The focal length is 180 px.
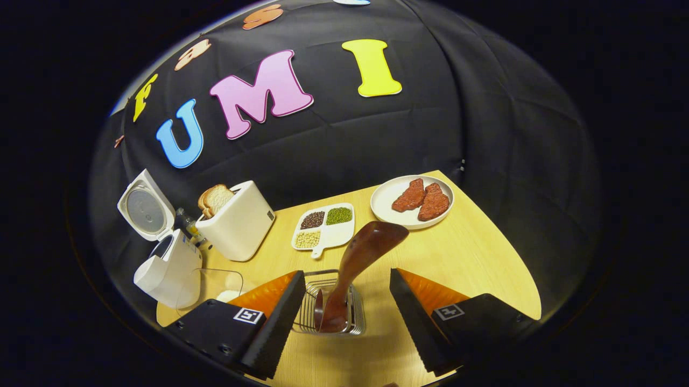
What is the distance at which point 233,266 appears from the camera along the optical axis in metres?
0.370

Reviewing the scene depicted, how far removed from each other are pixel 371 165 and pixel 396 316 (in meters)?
0.533

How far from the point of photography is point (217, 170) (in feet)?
1.793

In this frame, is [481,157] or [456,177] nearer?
[481,157]

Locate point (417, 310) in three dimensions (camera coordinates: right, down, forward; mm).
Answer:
(42, 75, 75)

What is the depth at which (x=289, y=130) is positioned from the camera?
511mm

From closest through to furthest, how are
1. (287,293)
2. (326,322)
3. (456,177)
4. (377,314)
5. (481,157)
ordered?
(287,293) → (326,322) → (377,314) → (481,157) → (456,177)

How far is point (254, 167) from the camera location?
22.29 inches

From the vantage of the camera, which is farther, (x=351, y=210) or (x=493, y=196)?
(x=493, y=196)

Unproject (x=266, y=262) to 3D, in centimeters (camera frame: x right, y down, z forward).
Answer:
(-19.3, 17.3, 36.0)

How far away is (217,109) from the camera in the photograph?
41.5 centimetres

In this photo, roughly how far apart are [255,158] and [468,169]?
2.821ft

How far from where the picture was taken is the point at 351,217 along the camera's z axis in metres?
0.406

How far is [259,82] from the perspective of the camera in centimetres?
39.4

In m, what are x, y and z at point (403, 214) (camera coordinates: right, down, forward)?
(0.125, 0.039, 0.362)

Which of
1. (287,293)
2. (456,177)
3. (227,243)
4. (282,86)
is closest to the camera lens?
(287,293)

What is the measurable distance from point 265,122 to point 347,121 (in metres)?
0.280

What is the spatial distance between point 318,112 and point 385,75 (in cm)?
27.4

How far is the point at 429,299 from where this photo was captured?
0.268 feet

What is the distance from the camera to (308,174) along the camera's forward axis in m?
0.603

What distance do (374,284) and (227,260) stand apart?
43.2 cm

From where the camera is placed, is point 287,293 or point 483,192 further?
point 483,192

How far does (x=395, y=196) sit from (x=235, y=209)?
0.407 m
